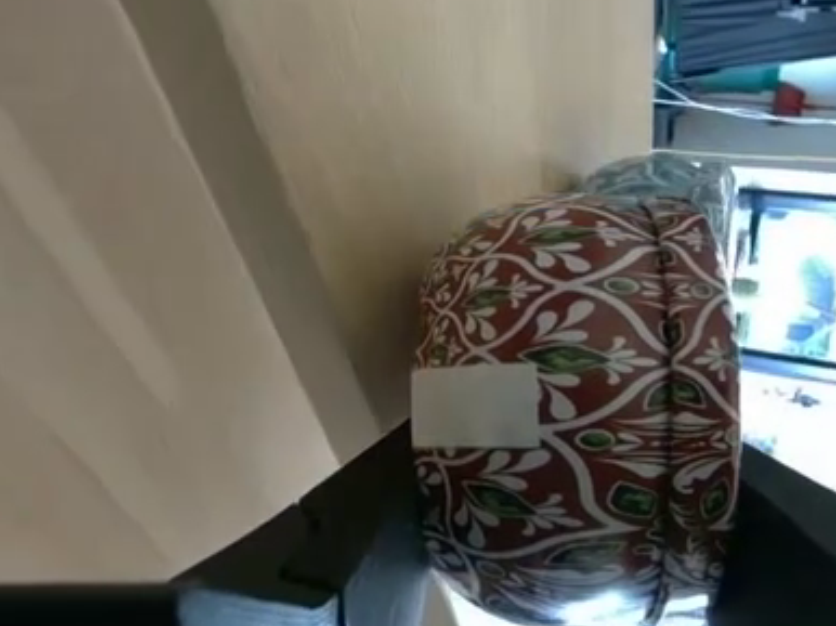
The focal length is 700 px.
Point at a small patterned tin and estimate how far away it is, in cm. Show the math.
Position in the image: (581, 419)
Edges: (412, 399), (739, 399)
Size in pixels = 739 − 412 = 327 px
Real size ≈ 3.7 cm
Depth = focal length × real size ÷ size in pixels = 700 × 3.7 ÷ 327 = 7.9 cm
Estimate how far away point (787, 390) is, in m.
3.785
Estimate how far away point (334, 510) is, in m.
0.073
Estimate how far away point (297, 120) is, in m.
0.078
